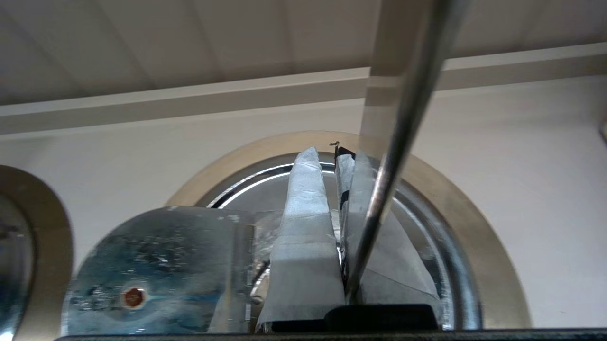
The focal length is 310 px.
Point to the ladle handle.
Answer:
(403, 118)

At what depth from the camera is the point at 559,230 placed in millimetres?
231

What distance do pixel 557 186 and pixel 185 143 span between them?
13.22 inches

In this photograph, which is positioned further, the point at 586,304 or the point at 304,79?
the point at 304,79

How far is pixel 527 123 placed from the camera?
0.28 meters

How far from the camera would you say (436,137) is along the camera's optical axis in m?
0.29

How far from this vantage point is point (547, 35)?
0.907 feet

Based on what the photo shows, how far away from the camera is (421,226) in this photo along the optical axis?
24.4 cm

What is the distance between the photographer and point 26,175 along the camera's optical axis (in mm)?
300

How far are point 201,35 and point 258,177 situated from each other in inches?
5.32

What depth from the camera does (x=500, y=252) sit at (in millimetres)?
229

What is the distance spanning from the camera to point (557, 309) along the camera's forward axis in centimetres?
20.5

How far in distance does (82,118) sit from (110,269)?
0.584 ft

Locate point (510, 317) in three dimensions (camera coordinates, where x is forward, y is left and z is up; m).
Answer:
(0.207, -0.140, -0.100)

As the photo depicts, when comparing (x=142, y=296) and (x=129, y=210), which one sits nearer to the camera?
(x=142, y=296)

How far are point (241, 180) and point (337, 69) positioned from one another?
14.8 centimetres

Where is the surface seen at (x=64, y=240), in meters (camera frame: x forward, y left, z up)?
(0.266, 0.213, -0.061)
